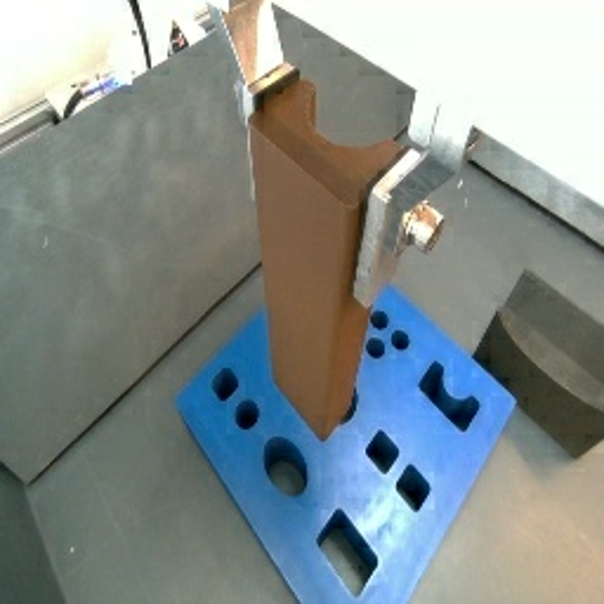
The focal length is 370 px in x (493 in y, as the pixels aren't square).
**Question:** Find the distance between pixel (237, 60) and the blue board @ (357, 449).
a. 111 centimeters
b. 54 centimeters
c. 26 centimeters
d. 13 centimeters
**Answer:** c

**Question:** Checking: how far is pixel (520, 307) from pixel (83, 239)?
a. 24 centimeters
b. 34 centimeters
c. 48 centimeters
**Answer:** c

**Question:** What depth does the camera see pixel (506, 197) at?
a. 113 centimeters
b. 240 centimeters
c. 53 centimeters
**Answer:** c

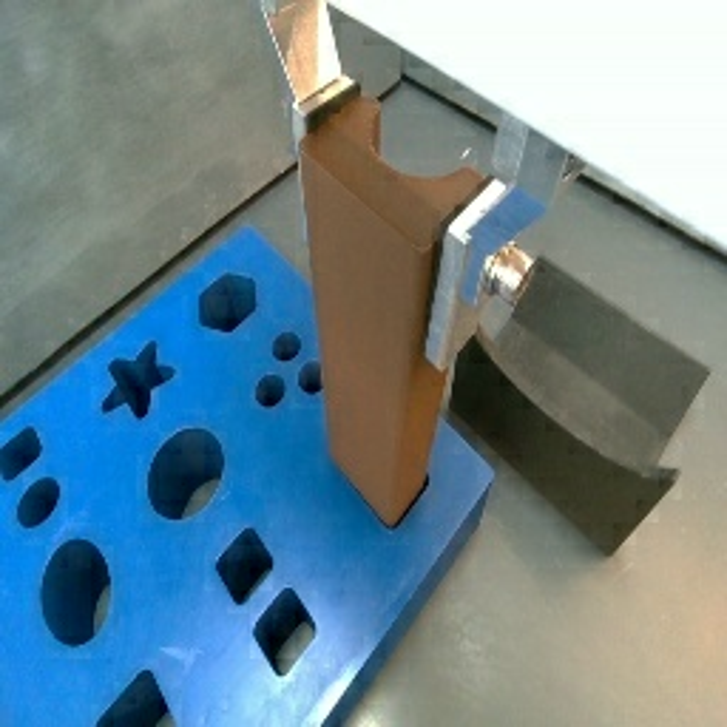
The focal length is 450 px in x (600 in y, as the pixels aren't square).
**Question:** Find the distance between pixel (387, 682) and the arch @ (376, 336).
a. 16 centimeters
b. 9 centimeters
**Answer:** a

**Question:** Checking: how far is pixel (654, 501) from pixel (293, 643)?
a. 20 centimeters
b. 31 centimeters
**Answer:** a

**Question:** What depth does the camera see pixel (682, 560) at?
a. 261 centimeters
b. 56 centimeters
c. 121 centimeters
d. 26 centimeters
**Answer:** d

